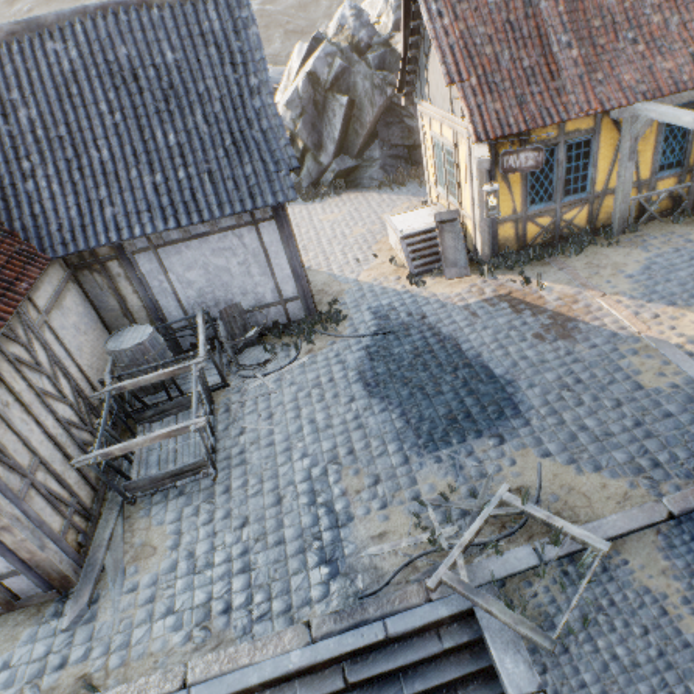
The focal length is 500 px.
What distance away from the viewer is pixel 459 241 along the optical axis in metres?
12.2

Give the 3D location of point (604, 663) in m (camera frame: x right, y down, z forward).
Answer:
(2.66, 3.27, 4.62)

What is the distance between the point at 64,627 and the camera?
6.44 m

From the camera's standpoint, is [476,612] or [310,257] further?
[310,257]

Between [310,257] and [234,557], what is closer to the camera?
[234,557]

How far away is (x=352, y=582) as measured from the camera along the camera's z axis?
605cm

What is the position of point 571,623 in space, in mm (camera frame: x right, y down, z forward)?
(2484, 3049, 5020)

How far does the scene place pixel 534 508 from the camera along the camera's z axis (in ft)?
19.9

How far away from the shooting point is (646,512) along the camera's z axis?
5.75m

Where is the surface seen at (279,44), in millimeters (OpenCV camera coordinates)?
(-5529, -26241, 46840)

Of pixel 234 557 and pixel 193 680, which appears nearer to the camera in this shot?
pixel 193 680

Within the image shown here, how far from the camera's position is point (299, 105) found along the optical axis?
18.7 metres

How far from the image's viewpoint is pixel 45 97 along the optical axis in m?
9.43

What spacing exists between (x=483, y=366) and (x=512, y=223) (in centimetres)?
437

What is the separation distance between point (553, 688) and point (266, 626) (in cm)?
329

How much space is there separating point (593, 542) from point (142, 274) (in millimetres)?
9212

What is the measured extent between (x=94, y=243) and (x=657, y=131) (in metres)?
11.8

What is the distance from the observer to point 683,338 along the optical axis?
326 inches

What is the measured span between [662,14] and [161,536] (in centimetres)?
1401

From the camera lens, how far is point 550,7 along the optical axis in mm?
10362

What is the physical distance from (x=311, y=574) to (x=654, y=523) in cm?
436

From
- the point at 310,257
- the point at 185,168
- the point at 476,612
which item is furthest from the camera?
the point at 310,257

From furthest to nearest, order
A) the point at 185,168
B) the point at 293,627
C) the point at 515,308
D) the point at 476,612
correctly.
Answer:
the point at 515,308 → the point at 185,168 → the point at 293,627 → the point at 476,612
